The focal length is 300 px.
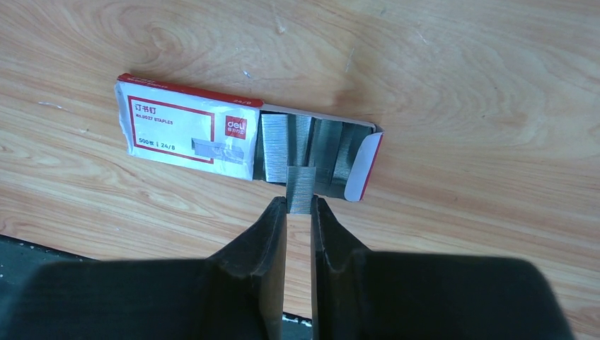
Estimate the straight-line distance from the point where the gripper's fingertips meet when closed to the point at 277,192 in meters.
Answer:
0.019

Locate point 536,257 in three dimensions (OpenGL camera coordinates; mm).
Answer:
(131, -49, -164)

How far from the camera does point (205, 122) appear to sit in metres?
0.140

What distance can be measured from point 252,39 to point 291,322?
0.629 feet

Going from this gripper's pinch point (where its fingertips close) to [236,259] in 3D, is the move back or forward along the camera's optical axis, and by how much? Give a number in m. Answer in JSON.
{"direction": "back", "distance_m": 0.074}

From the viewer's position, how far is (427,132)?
13.9 cm

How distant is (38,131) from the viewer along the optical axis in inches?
6.70

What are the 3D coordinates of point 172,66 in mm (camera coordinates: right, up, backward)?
(-58, 47, -141)

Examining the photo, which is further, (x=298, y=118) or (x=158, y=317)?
(x=298, y=118)

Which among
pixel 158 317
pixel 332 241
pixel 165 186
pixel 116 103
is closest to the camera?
pixel 158 317

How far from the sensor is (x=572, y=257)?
161mm

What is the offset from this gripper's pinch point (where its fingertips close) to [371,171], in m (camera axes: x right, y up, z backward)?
(0.044, 0.017, -0.003)

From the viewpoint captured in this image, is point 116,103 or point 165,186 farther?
point 165,186

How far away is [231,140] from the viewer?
0.143 metres

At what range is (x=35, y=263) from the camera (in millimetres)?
229

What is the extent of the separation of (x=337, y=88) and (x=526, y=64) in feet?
0.247

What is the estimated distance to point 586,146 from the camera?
0.132 metres

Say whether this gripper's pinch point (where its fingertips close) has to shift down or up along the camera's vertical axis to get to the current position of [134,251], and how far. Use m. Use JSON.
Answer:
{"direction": "down", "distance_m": 0.039}

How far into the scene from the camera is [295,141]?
0.139 m

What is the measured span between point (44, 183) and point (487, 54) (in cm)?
25.1

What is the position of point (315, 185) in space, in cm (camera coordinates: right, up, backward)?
(0.9, -0.8, -14.9)

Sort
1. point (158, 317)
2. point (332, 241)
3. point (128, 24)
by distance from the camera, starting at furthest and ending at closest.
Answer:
point (128, 24) > point (332, 241) > point (158, 317)

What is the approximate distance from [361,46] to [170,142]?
98 mm

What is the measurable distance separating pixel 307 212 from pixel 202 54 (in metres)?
0.087

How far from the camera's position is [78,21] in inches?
5.38

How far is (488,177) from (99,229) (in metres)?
0.236

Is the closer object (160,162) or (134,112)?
(134,112)
